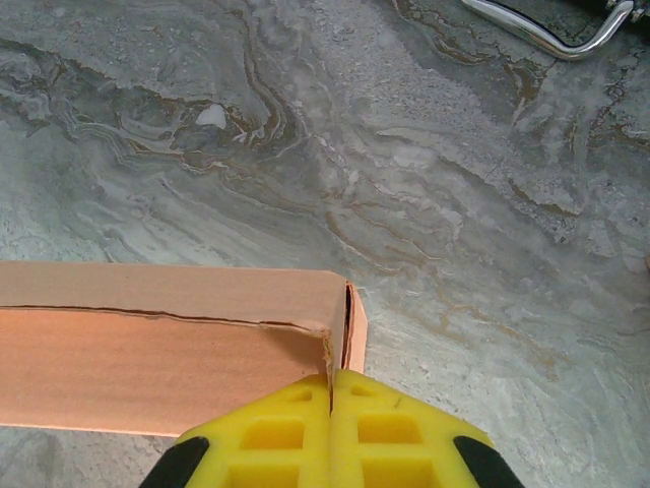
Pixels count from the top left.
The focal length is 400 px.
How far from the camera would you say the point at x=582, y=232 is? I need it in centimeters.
Approx. 20.7 cm
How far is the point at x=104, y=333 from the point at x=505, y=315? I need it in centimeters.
Approx. 17.7 cm
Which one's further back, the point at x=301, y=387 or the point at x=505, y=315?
The point at x=505, y=315
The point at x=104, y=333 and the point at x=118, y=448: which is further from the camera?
The point at x=118, y=448
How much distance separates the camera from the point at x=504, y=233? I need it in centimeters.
Approx. 21.2 cm
